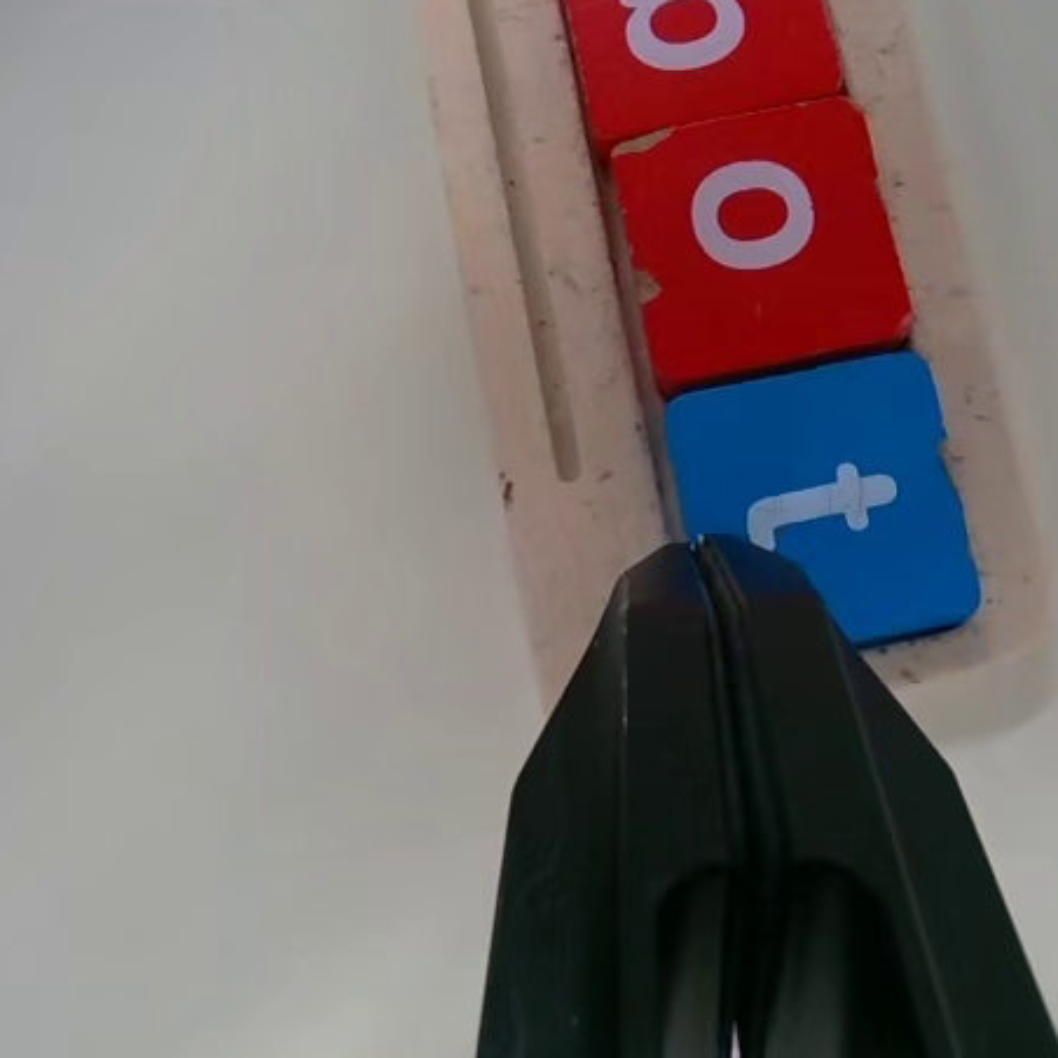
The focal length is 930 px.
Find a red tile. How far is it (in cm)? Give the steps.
Pixel: (757, 228)
Opposite edges: (638, 269), (885, 214)
Apparent size = √((885 - 638)² + (269 - 214)²) = 253 px
Real size ≈ 2.9 cm
Depth = focal length · real size / apparent size = 930 · 2.9 / 253 = 10.7 cm
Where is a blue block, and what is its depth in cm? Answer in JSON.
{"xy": [815, 466], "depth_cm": 10.1}
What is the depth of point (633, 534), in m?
0.104
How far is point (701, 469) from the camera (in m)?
0.102
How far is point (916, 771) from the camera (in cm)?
6.5
